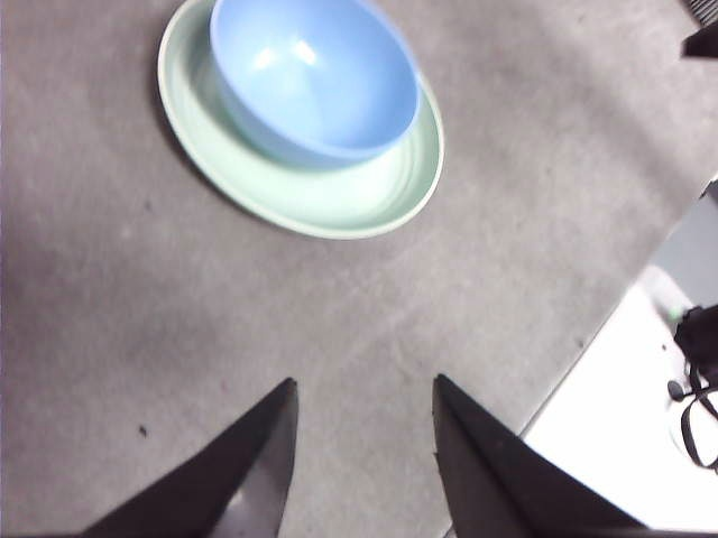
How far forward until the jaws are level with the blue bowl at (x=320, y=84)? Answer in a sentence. Looking down the gripper's axis, the fingertips are behind the blue bowl at (x=320, y=84) by 30.2 cm.
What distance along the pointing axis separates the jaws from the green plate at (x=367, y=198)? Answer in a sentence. The fingertips would come level with the green plate at (x=367, y=198) after a forward move of 26.1 cm.
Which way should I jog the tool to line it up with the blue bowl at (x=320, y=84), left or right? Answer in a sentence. To bring the tool in line with the blue bowl at (x=320, y=84), nudge it left.
